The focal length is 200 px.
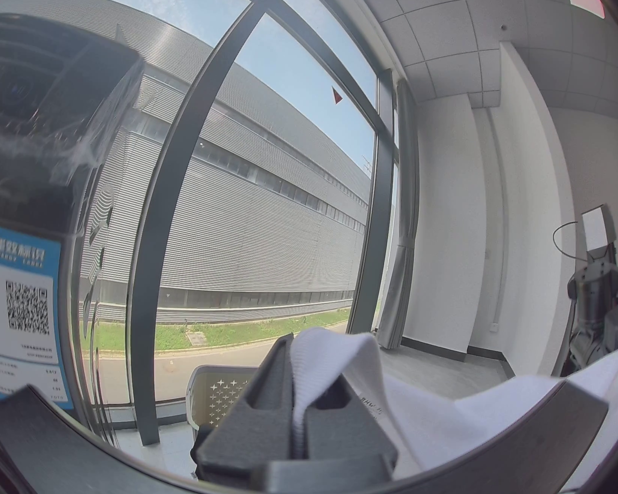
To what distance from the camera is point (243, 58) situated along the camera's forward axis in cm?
59.6

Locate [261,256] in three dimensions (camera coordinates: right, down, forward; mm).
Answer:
(-197, 39, 791)

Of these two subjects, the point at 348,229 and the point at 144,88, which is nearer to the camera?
the point at 144,88

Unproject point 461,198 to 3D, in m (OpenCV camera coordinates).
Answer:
(1.541, -0.458, 1.650)

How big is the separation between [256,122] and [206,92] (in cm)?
31.7

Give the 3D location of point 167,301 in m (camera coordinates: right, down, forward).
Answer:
(-0.429, 0.177, 0.503)

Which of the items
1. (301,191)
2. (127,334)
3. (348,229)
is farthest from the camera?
(348,229)

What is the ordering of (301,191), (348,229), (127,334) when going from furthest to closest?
(348,229)
(301,191)
(127,334)

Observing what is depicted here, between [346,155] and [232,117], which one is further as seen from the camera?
[346,155]

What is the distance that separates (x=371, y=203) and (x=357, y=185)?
24.8 centimetres

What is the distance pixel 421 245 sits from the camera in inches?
72.51

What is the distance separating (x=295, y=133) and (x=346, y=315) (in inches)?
49.48

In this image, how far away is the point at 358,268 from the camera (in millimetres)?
1515

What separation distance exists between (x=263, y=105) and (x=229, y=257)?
674 mm

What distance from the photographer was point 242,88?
0.63m

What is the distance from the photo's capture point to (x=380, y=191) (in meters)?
1.59

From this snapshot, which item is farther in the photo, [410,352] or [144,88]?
[410,352]

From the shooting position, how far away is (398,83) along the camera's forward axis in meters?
1.75

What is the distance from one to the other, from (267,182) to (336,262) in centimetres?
68.7

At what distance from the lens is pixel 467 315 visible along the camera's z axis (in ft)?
4.91

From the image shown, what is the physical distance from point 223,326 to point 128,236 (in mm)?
459

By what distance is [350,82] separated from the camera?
1174mm

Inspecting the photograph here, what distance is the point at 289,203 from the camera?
897mm
